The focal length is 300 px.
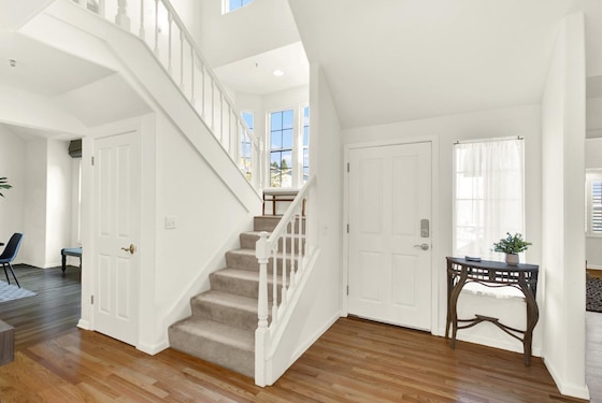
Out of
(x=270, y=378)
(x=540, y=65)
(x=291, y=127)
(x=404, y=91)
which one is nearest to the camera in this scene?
(x=270, y=378)

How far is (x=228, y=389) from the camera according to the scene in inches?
85.1

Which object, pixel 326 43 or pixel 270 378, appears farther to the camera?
pixel 326 43

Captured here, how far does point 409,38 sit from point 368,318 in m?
2.96

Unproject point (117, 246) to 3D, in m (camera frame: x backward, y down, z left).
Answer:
(-3.00, 0.46, 1.85)

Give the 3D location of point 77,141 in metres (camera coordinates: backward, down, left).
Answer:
(-6.26, -1.25, 4.65)

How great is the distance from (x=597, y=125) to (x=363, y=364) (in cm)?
316

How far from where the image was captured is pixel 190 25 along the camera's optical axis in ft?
17.9

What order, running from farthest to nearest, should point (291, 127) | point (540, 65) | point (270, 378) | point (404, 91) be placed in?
point (291, 127), point (404, 91), point (540, 65), point (270, 378)

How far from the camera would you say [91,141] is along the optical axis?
327cm

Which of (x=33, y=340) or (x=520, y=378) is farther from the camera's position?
(x=33, y=340)

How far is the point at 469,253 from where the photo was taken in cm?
305

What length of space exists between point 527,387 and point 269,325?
2.01 metres

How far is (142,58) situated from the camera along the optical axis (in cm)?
264

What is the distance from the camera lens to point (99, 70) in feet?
8.05

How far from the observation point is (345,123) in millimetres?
3623

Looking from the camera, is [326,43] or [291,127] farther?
[291,127]

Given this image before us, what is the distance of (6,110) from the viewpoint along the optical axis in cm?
270

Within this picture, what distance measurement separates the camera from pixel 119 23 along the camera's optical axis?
259cm

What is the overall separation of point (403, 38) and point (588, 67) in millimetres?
1466

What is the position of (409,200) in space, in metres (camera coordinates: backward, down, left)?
(-3.34, -0.01, -1.20)

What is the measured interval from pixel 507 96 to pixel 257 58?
3477 mm

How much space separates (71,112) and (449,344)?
4501 millimetres
